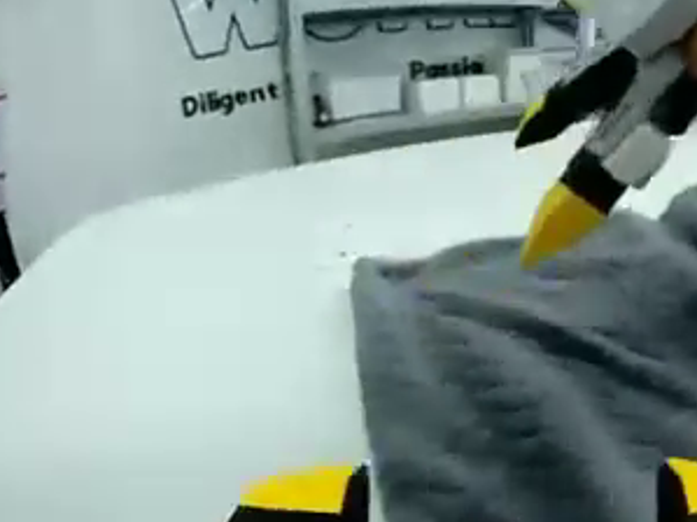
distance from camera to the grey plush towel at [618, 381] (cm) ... 21.9
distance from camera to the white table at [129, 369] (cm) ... 34.1
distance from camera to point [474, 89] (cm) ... 244.7
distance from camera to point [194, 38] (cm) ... 237.0
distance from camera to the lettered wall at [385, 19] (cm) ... 259.0
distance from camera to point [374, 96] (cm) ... 239.8
